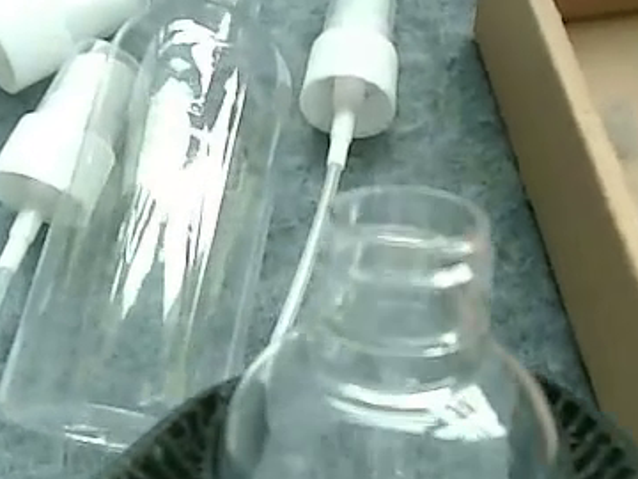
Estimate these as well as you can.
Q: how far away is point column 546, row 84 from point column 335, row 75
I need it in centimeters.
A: Best guess: 4.8 centimeters.
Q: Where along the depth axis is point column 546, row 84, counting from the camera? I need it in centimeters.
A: I'd say 16.5 centimeters.
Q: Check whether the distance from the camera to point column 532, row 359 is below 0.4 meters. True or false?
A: true
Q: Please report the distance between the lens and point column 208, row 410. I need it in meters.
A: Point column 208, row 410 sits about 0.111 meters away.
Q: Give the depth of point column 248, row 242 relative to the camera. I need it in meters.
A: 0.190 meters from the camera.
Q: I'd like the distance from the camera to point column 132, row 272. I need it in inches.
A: About 7.4 inches.
